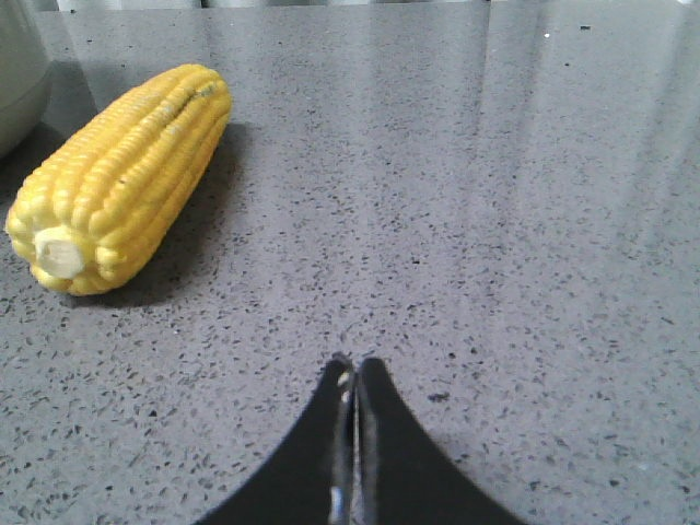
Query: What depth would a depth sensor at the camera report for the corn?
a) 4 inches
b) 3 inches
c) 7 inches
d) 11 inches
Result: c)
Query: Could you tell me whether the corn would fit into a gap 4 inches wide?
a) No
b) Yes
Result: b)
